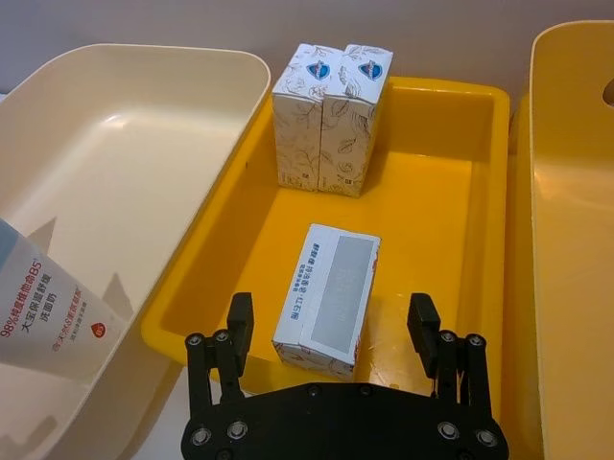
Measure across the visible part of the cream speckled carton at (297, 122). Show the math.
Actual size ≈ 11.0 cm
Edge pixels: (286, 185), (312, 45)
Apparent size = √((312 − 286)² + (185 − 45)²) = 142 px
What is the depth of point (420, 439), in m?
0.11
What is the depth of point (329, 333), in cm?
15.3
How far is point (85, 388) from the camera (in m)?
0.26
